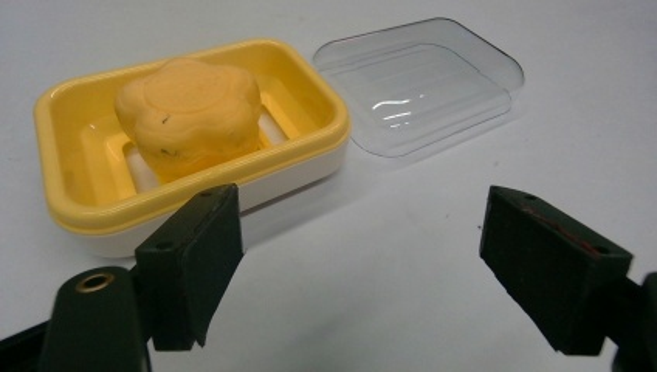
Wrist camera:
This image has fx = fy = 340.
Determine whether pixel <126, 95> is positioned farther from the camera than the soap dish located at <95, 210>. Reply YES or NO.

YES

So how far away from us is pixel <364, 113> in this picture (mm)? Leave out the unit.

218

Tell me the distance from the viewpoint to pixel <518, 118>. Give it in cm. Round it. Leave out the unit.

23

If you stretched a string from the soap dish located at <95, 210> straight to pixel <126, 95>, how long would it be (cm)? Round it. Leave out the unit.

6

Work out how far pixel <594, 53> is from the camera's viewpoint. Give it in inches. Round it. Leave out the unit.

12

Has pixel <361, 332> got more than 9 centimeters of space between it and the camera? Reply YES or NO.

YES

